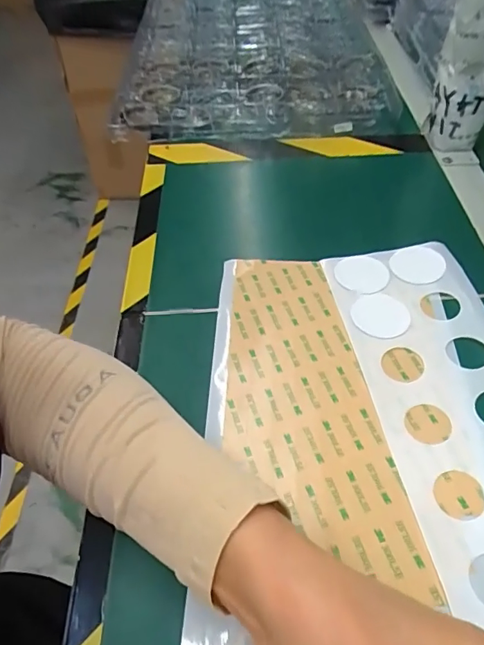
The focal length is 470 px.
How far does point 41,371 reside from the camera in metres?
0.254

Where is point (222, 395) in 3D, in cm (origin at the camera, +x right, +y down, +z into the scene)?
(-1.3, 4.8, 30.7)

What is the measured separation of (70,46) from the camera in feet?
5.109

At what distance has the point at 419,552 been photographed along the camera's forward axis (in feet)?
0.780

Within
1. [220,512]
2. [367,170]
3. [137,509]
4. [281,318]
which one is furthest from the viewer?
[367,170]

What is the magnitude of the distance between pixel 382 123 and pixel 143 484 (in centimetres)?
49.0

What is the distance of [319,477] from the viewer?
269mm

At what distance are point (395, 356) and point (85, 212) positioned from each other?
1.736 m

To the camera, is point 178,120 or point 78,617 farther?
point 178,120

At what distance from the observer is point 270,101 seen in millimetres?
568

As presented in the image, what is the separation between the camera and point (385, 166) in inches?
20.24

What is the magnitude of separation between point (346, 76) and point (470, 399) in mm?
474

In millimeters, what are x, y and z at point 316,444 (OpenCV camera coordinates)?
(46, 75, 282)

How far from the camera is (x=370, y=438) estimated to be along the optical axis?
284 mm

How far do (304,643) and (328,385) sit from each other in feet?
0.596

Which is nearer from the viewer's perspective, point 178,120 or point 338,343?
point 338,343

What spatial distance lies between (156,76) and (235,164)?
18.5 centimetres

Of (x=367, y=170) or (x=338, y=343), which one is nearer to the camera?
(x=338, y=343)

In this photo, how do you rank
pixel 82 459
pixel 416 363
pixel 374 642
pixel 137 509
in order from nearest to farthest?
pixel 374 642 → pixel 137 509 → pixel 82 459 → pixel 416 363

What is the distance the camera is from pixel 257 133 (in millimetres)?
552

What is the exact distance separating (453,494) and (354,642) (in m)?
0.140

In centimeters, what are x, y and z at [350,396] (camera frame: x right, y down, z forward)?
(7.2, 4.9, 30.6)

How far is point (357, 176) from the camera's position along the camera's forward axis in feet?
1.697
